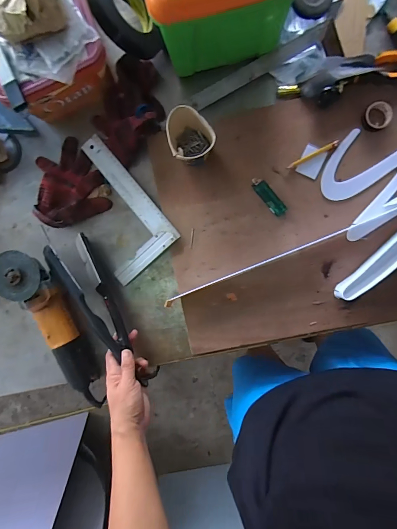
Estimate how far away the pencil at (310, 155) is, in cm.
56.1
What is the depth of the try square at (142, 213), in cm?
59.6
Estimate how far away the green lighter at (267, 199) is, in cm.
56.9
